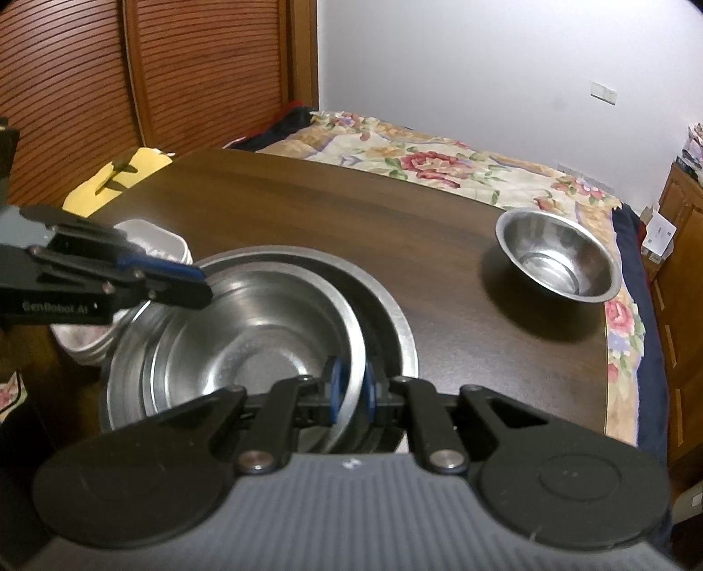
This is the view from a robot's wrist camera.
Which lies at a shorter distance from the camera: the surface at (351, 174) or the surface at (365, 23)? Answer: the surface at (351, 174)
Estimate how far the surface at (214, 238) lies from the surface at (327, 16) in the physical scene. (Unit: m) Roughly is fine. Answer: 2.3 meters
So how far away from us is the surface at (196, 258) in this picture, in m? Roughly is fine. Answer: 0.3 meters
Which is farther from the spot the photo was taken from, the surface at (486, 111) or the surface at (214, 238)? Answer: the surface at (486, 111)
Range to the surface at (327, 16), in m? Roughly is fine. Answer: 1.6 meters
